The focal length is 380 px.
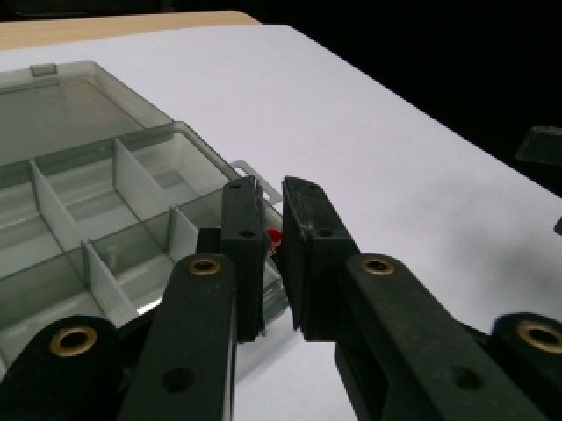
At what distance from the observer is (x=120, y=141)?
220 millimetres

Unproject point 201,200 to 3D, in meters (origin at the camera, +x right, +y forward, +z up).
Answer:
(-0.045, 0.209, 0.005)

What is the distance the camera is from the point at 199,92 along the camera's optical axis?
35.6cm

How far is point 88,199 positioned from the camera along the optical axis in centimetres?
23.1

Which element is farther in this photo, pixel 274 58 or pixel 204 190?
pixel 274 58

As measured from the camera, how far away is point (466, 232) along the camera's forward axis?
1.093ft

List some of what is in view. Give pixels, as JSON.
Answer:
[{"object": "small pin", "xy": [273, 237]}]

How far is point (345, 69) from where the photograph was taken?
0.509 metres

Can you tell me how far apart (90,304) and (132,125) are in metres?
0.155

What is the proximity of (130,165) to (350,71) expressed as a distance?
377 millimetres

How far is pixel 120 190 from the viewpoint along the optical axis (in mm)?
237

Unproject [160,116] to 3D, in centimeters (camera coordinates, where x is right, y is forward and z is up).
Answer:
(-8.9, 27.1, 6.9)

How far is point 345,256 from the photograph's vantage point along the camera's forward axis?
0.270ft

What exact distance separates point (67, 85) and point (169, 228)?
185 mm

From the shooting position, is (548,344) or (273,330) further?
(273,330)

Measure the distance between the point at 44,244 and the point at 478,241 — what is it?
0.321 metres

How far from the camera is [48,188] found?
17.8 centimetres

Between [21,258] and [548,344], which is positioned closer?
[548,344]
